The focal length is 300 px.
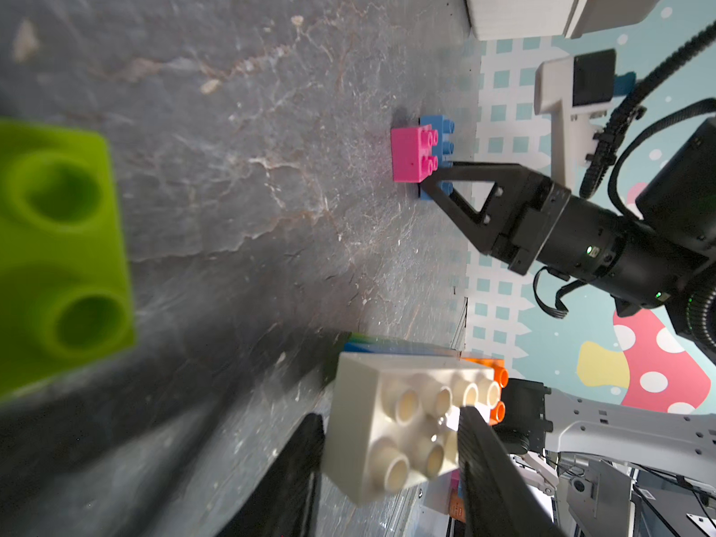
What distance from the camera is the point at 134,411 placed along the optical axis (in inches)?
2.92

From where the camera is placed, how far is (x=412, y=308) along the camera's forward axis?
0.917ft

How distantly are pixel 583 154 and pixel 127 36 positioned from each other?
0.249 metres

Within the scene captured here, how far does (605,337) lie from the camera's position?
23.34 inches

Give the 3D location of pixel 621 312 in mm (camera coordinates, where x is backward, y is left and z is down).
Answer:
(-230, -220, 34)

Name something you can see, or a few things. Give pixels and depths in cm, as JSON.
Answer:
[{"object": "white brick", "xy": [395, 418], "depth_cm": 8.8}, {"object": "lime brick", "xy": [37, 259], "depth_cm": 4.2}]

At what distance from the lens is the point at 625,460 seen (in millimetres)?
343

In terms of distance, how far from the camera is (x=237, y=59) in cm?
8.7

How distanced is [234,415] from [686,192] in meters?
0.261

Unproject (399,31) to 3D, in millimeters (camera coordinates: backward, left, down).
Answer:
(-186, -27, -141)

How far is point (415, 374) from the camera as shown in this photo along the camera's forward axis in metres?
0.094

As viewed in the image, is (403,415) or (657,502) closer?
(403,415)

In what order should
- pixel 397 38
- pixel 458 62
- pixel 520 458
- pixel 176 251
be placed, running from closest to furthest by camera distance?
pixel 176 251 → pixel 397 38 → pixel 458 62 → pixel 520 458

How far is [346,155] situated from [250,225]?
6.6cm

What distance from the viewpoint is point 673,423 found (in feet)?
1.083

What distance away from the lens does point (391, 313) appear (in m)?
0.226

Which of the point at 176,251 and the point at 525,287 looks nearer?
the point at 176,251
